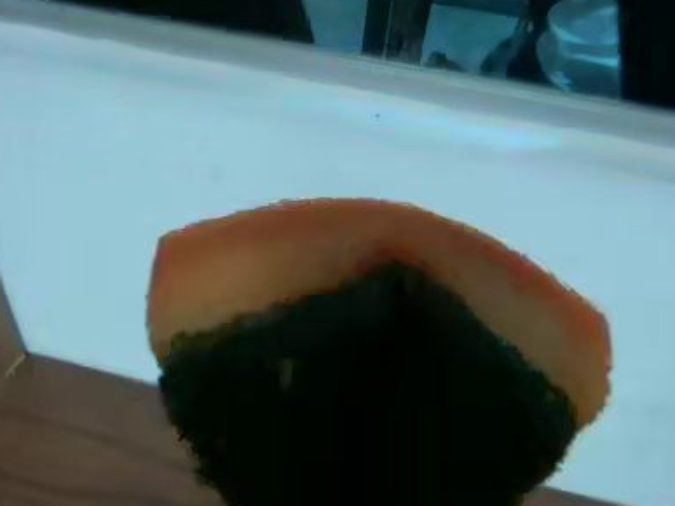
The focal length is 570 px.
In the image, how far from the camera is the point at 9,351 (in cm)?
58.2

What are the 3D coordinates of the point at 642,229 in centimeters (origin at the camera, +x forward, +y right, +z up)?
(37.3, 20.3, 1.6)

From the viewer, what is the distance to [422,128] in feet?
1.207

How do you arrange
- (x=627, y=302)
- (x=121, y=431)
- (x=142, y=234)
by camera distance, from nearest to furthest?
1. (x=627, y=302)
2. (x=142, y=234)
3. (x=121, y=431)

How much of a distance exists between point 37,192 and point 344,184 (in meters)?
0.269

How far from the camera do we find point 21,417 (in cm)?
54.5

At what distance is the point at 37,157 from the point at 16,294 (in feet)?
0.567

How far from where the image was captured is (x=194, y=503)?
0.497m

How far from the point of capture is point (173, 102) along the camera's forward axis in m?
0.399

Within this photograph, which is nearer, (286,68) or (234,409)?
(234,409)

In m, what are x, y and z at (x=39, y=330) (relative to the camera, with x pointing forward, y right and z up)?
(0.582, -0.307, -0.080)

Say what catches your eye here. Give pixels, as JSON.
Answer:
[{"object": "sponge", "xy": [372, 362]}]

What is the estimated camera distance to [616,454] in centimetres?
50.8

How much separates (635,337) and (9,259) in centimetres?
55.2

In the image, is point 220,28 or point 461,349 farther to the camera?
point 220,28

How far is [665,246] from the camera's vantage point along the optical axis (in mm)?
377

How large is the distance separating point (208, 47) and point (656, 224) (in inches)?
12.35

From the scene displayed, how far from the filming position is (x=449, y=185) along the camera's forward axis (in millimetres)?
387
